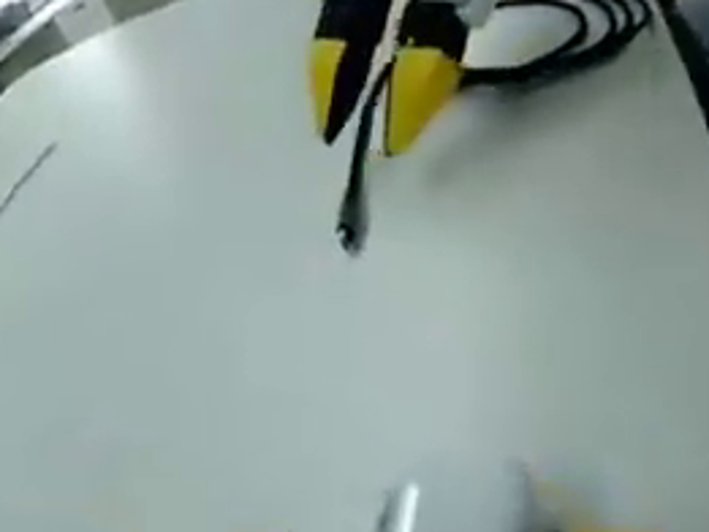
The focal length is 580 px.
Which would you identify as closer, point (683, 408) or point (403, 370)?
point (683, 408)

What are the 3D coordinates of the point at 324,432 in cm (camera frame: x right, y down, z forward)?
(-1.0, 5.5, 18.3)

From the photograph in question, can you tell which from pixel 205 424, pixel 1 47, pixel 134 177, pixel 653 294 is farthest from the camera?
pixel 1 47

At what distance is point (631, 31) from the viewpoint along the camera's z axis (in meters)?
0.28

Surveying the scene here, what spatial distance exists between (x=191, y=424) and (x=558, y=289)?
143 mm

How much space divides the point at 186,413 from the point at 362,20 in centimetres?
18.7

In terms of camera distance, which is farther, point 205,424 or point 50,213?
point 50,213

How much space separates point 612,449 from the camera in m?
0.14

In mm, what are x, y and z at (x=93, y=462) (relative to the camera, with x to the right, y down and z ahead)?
(-110, 80, 211)

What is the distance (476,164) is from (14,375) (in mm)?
271

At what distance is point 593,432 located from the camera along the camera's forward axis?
0.15m

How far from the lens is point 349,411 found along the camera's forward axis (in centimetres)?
18.5

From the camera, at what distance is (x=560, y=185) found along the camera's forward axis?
22.3cm

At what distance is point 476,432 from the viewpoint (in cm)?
16.3

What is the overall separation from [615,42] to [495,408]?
226 mm

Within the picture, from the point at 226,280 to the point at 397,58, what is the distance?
125 mm

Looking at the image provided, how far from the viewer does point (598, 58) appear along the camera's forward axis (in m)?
0.28

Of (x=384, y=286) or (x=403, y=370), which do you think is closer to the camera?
(x=403, y=370)

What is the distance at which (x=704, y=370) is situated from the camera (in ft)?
0.48

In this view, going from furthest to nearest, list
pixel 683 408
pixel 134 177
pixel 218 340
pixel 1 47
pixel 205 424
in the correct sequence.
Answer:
pixel 1 47 > pixel 134 177 > pixel 218 340 > pixel 205 424 > pixel 683 408

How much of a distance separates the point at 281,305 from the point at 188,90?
0.32 meters

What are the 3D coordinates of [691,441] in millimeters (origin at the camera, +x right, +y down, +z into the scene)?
(92, 48, 133)

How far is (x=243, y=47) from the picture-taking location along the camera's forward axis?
50.8 centimetres
